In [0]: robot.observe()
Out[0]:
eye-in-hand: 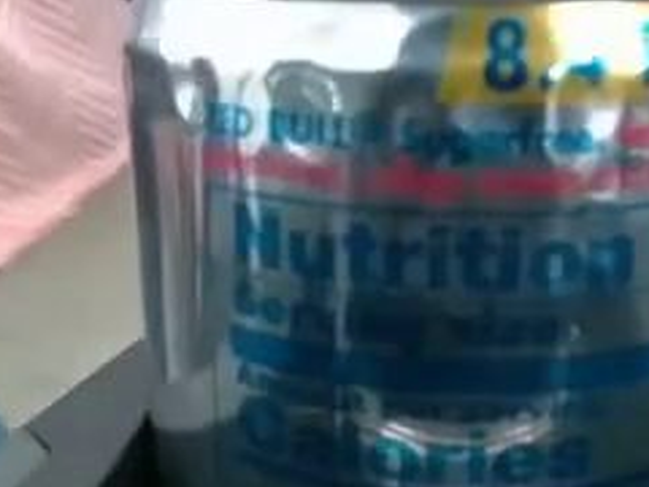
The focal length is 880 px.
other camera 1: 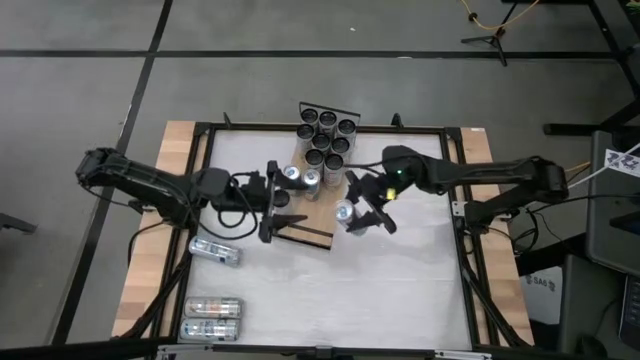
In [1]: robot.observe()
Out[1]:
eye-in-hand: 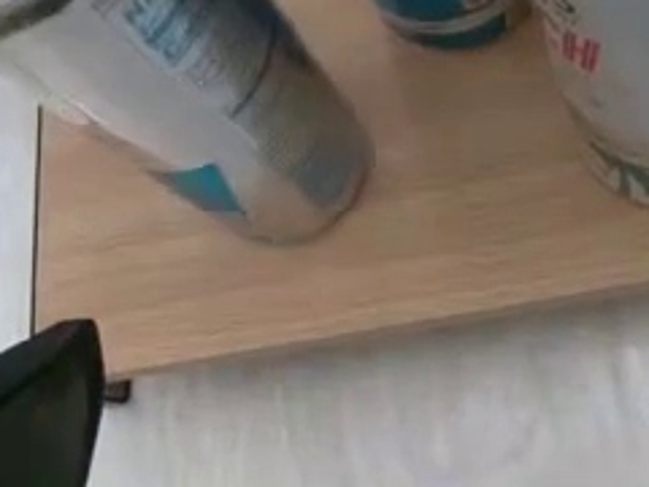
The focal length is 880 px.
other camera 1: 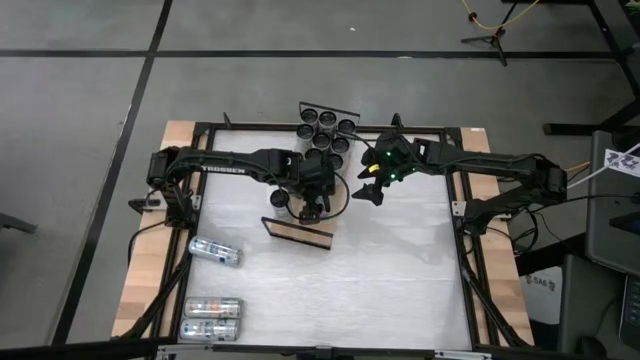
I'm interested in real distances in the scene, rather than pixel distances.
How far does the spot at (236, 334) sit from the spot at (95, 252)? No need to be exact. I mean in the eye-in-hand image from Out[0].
211 centimeters or so.
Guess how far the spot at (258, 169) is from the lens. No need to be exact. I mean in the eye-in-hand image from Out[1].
It's 21 centimeters away.
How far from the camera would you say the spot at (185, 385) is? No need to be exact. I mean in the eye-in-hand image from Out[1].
About 31 centimeters from the camera.
